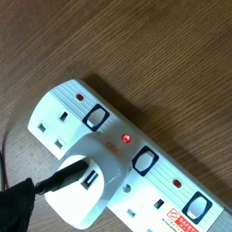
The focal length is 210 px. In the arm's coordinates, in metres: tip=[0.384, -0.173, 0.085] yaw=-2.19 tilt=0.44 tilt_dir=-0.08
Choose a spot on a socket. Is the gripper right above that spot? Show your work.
Socket: at (150, 187)
Where the gripper would land: (157, 154)
Gap right in the picture ≈ -0.004 m
Gap up in the picture ≈ -0.025 m
Picture right, in the arm's axes = (cos(yaw), sin(yaw)) = (cos(-2.19), sin(-2.19)) = (-0.580, -0.814)
Picture up, in the arm's axes = (-sin(yaw), cos(yaw)) = (0.814, -0.580)
Move = gap right × picture right + gap up × picture up = -0.004 × (-0.580, -0.814) + (-0.025) × (0.814, -0.580) = (-0.018, 0.018) m
Goal = tip + move = (0.384, -0.173) + (-0.018, 0.018) = (0.366, -0.155) m
Length of the move = √((-0.018)² + 0.018²) = 0.025 m
Lined up (within 0.02 m)? 0.025 ≥ 0.02, so no
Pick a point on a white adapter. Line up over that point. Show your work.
White adapter: at (89, 180)
Where the gripper would land: (157, 154)
Gap right in the picture ≈ -0.041 m
Gap up in the picture ≈ -0.012 m
Picture right, in the arm's axes = (cos(yaw), sin(yaw)) = (cos(-2.19), sin(-2.19)) = (-0.580, -0.814)
Picture up, in the arm's axes = (-sin(yaw), cos(yaw)) = (0.814, -0.580)
Move = gap right × picture right + gap up × picture up = -0.041 × (-0.580, -0.814) + (-0.012) × (0.814, -0.580) = (0.014, 0.040) m
Goal = tip + move = (0.384, -0.173) + (0.014, 0.040) = (0.398, -0.133) m
Length of the move = √(0.014² + 0.040²) = 0.042 m
Already lined up (within 0.02 m)? 0.042 ≥ 0.02, so no
